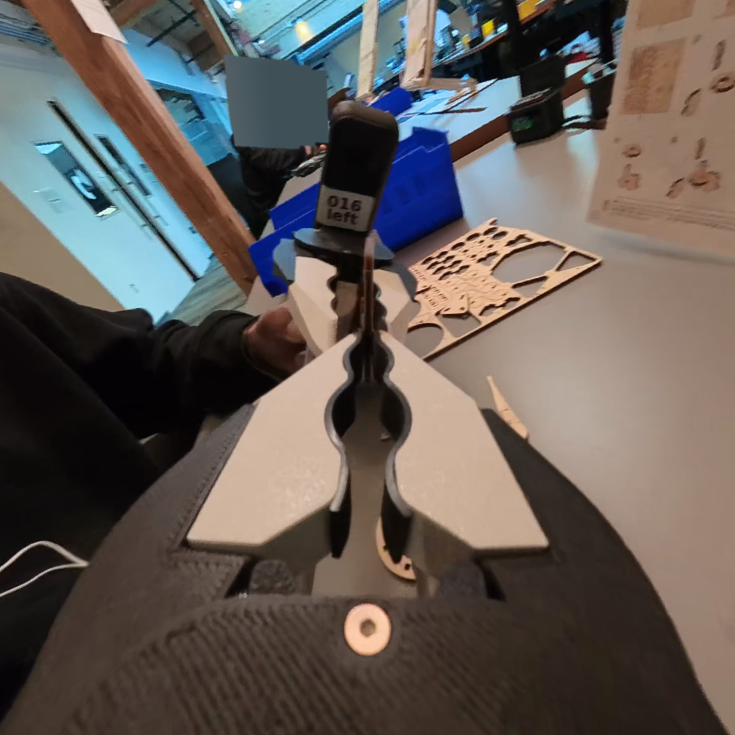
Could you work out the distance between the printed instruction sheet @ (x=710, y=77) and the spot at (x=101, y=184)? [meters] Approx. 5.583m
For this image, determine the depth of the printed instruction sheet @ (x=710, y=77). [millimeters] Approx. 216mm
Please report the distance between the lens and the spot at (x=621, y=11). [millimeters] Approx. 3152mm
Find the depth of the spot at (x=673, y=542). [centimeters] Approx. 14.7cm
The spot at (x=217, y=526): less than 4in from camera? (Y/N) Y
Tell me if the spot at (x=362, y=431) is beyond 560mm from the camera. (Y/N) N
